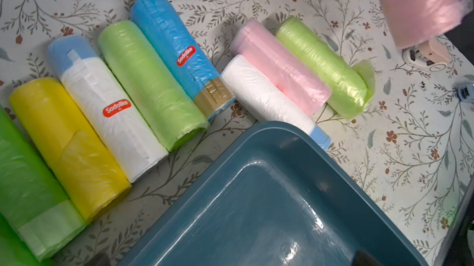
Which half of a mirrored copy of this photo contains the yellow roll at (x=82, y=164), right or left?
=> Right
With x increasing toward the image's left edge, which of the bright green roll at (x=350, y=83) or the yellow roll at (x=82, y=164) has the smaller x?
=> The bright green roll
